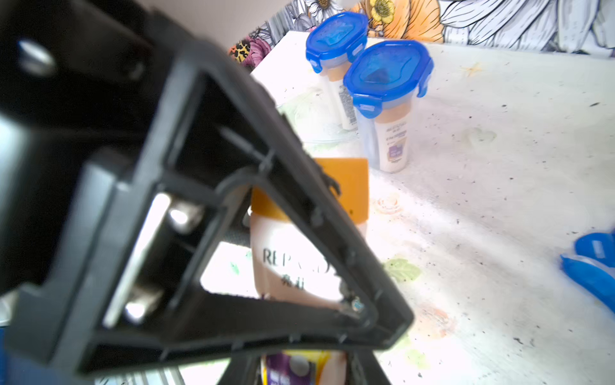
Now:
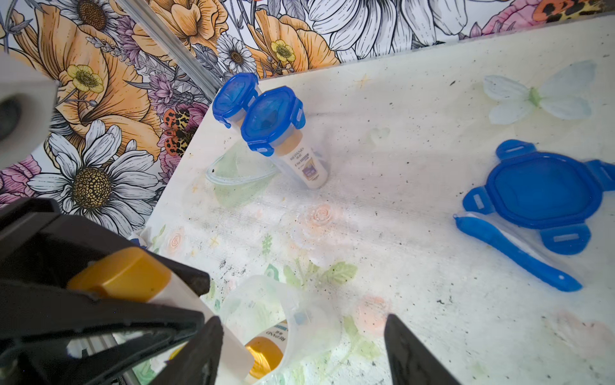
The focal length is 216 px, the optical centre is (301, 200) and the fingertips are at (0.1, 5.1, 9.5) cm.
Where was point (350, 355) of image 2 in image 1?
[394, 357]
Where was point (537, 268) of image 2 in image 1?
out of view
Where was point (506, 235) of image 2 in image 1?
out of view
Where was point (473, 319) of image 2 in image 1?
[556, 372]
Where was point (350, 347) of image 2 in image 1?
[395, 349]
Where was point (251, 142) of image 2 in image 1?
[357, 95]
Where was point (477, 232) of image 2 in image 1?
[591, 283]
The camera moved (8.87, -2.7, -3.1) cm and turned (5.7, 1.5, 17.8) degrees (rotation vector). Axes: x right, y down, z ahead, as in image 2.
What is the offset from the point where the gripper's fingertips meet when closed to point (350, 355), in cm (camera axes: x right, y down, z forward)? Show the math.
Match in image 1: (394, 357)
Lens distortion: small
With the camera's turn undone = (394, 357) rotated by (-5.7, -1.5, -17.8) degrees = (443, 351)
Disparity in x = 443 − 350 = 93 px
Pixels from centre = 443 − 301 = 142 px
Depth = (focal length × move right − pixels from centre × move ahead) ÷ disparity = (216 × 8.87 − 142 × (-3.1)) ÷ 93 = (1915.92 − (-440.2)) ÷ 93 = 2356.12 ÷ 93 = 25.3 cm
Right of the camera ≈ 5.8 cm
Down from the camera ≈ 16.8 cm
From the fingertips = (right, down, depth) − fingertips = (5.8, 16.8, 25.3) − (0.1, 5.1, 9.5) = (5.7, 11.7, 15.8) cm
Between the fingers? no
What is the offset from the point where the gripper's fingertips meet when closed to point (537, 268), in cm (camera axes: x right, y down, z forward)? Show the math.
Match in image 1: out of view, so can't triangulate
Depth by eye ≈ 21.0 cm
Right of the camera ≈ 23.0 cm
Down from the camera ≈ 6.1 cm
From the fingertips = (right, down, depth) − fingertips = (23.0, 6.1, 21.0) − (0.1, 5.1, 9.5) = (22.9, 1.0, 11.5) cm
Between the fingers? no
